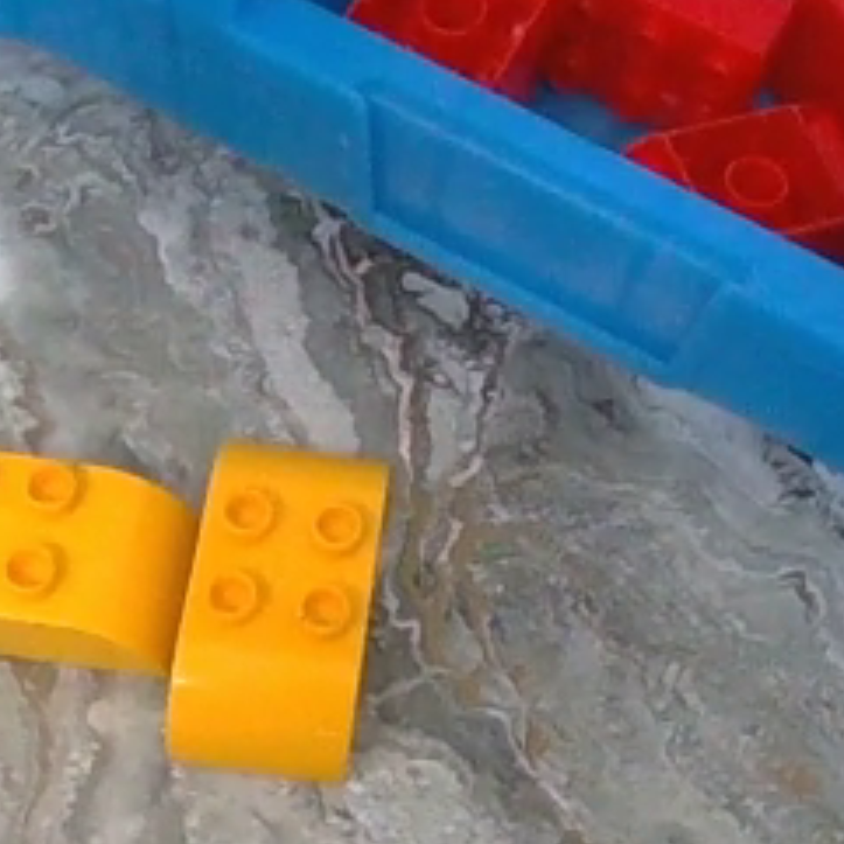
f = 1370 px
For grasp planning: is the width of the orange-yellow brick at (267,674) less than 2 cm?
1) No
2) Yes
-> 1) No
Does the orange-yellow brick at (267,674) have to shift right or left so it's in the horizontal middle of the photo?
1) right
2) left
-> 1) right
